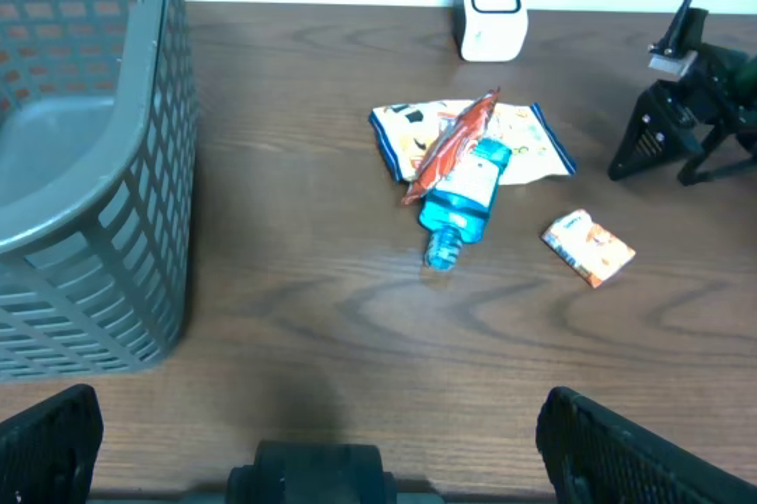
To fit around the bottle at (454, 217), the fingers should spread 0.065 m.
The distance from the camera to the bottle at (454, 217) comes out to 0.472 m.
